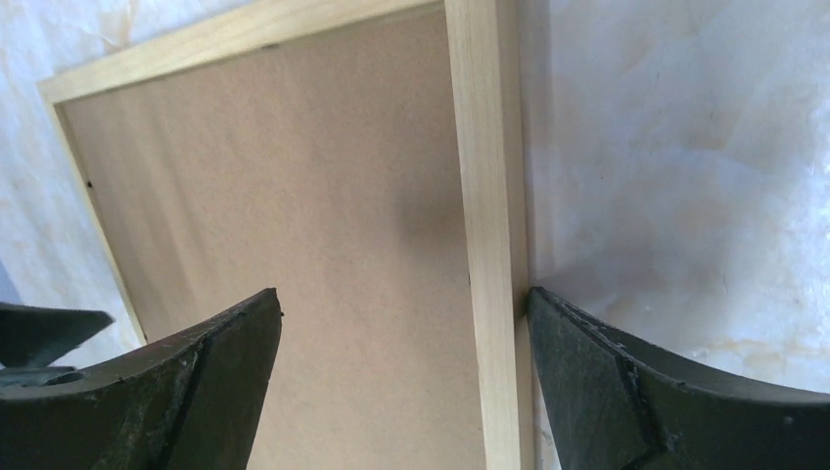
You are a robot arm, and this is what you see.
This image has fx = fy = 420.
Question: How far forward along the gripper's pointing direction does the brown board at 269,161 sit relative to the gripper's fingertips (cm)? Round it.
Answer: 7 cm ahead.

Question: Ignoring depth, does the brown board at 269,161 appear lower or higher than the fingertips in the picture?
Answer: The brown board at 269,161 is higher in the picture.

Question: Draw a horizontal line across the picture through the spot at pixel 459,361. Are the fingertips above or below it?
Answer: The fingertips appear above the spot at pixel 459,361 in the picture.

